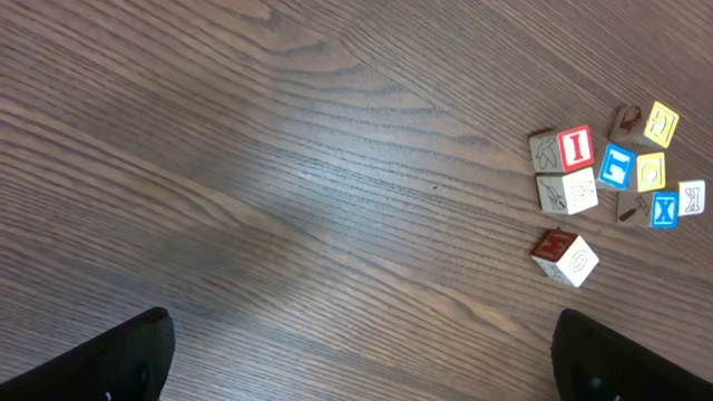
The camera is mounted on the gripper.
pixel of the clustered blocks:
<607, 184>
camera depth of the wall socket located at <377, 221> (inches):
Can't see any wall socket
